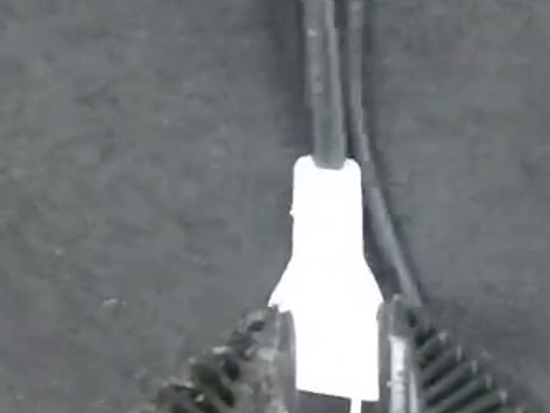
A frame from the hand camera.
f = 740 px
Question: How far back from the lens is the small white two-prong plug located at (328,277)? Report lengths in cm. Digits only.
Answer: 12.1

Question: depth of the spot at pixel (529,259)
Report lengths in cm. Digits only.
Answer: 12.2

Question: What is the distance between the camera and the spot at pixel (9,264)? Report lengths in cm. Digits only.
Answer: 12.7

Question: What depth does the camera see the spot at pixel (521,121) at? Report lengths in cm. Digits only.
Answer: 11.3

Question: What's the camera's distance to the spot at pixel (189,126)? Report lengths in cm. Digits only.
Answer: 11.6

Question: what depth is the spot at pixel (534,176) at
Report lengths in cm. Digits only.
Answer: 11.6

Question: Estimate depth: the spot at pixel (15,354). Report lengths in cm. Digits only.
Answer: 13.3

